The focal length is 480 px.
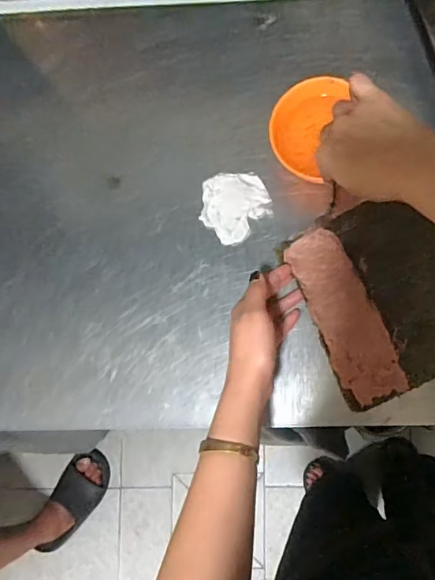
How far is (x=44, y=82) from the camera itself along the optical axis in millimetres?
640

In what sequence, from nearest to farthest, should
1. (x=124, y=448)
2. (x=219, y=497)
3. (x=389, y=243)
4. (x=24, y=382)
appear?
1. (x=219, y=497)
2. (x=389, y=243)
3. (x=24, y=382)
4. (x=124, y=448)

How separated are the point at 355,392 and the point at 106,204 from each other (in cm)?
34.7

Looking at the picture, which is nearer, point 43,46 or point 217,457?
point 217,457

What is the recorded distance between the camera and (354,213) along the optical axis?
0.515 metres

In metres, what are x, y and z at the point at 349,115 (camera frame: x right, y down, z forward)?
(0.106, -0.133, 0.391)

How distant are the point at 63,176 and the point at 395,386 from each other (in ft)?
1.423

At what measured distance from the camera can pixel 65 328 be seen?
22.24 inches

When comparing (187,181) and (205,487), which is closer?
(205,487)

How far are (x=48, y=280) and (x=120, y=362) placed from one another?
0.121 m

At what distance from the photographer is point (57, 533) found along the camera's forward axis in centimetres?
127.2

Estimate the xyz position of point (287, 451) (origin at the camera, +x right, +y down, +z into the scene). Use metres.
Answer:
(0.190, 0.440, 1.237)

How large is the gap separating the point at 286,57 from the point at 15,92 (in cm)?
30.9

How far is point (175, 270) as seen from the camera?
559 mm

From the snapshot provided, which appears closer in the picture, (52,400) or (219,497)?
(219,497)

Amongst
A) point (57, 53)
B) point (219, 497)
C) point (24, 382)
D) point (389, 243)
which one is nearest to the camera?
point (219, 497)

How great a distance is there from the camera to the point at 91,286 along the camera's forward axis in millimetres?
569

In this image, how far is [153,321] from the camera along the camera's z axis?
54.5 centimetres

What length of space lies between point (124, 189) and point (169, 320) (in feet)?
0.532

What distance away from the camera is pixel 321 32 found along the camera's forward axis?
0.592 metres

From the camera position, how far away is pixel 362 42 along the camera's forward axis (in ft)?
1.869

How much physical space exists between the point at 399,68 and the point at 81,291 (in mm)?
423

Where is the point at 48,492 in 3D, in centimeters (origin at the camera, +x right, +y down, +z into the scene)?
(-44.0, 54.8, 131.7)
